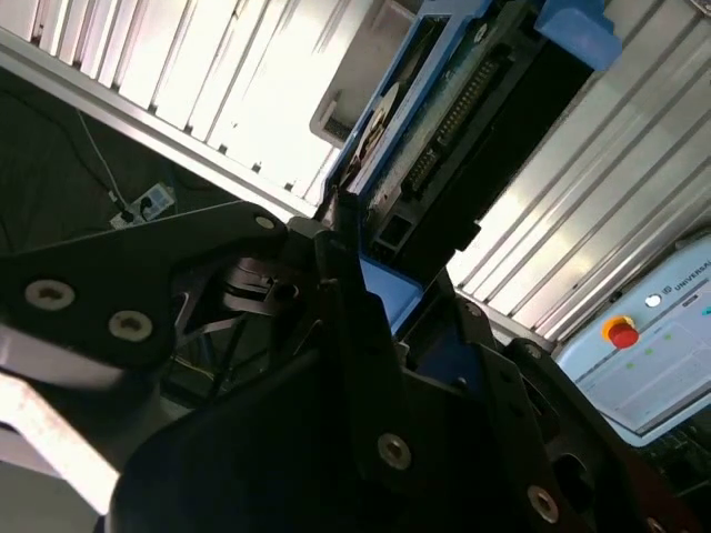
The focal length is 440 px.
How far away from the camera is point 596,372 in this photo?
1.827 ft

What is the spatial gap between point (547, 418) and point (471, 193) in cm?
6.0

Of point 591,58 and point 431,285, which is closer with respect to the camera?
point 591,58

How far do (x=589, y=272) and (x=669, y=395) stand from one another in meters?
0.217

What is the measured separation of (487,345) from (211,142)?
1.405 ft

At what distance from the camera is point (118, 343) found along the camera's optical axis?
64 millimetres

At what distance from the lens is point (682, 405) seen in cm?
58.6

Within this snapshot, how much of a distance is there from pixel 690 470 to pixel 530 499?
91.07 inches

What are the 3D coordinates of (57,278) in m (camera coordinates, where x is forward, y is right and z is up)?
(0.068, -0.046, -0.002)

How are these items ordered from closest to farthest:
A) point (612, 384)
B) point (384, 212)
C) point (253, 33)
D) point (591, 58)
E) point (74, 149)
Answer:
1. point (591, 58)
2. point (384, 212)
3. point (253, 33)
4. point (612, 384)
5. point (74, 149)

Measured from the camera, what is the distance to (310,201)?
498 mm

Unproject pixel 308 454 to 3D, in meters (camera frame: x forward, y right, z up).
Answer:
(0.065, -0.007, -0.028)

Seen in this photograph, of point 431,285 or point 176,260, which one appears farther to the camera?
point 431,285

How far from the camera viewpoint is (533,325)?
1.873 ft

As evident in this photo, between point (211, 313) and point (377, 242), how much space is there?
5.2 centimetres

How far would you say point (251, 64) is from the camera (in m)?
0.429

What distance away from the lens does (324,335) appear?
0.087m

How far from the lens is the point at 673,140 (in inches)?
17.66

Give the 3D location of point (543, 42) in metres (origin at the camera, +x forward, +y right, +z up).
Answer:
(0.105, 0.046, 0.053)

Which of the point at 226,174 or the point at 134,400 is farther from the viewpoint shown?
the point at 226,174

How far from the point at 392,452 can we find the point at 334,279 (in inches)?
1.66

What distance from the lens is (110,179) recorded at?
1.374 m

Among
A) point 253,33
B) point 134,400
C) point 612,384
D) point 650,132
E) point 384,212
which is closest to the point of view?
point 134,400
